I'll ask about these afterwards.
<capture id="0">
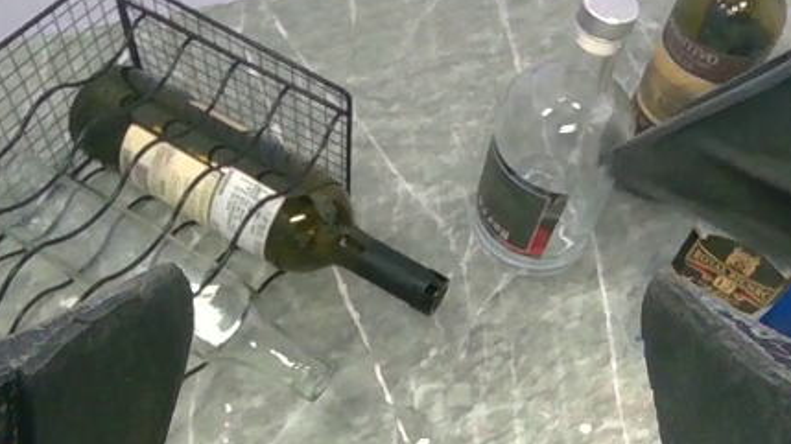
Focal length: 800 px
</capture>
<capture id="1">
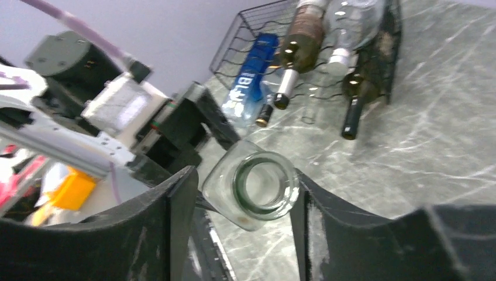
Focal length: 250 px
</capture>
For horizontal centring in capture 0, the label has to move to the left.
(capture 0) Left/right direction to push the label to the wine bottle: right.
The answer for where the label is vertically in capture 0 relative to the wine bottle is down.
